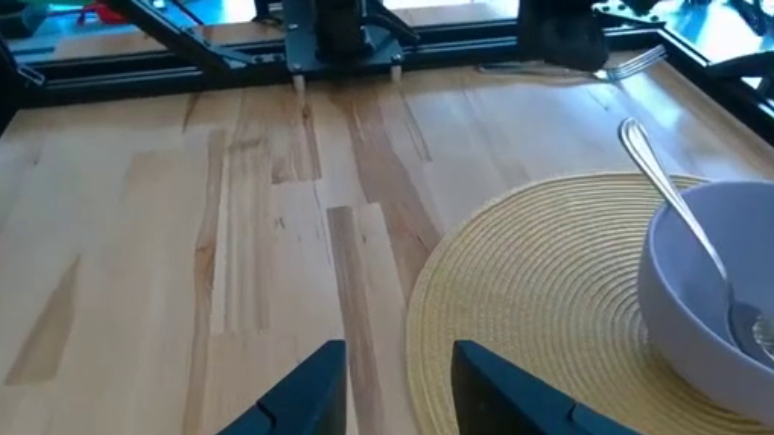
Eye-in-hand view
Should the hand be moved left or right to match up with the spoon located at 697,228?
The spoon located at 697,228 lies to the gripper's right.
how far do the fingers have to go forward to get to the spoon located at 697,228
The approach depth from the fingertips to the spoon located at 697,228 is about 0.17 meters.
